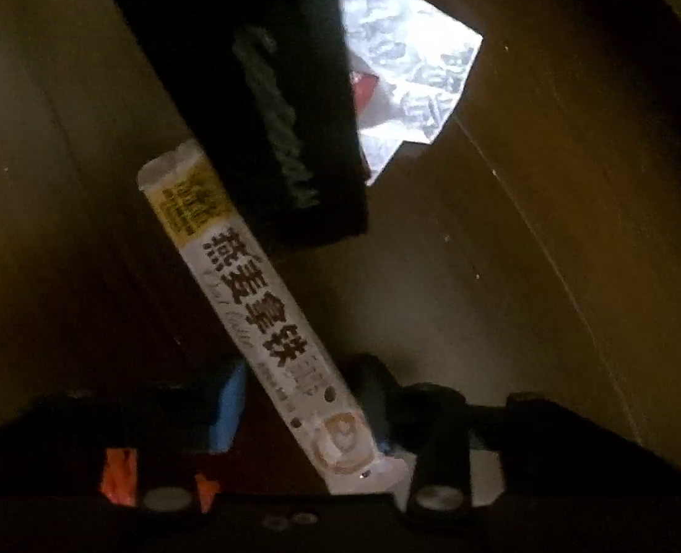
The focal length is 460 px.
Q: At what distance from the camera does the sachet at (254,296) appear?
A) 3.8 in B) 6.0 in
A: B
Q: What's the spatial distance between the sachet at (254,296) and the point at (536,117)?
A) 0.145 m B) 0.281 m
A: A
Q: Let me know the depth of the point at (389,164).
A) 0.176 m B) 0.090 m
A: A
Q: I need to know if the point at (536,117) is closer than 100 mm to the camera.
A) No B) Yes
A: A
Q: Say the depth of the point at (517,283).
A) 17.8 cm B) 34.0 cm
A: A
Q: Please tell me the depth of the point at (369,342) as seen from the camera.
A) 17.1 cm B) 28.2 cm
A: A
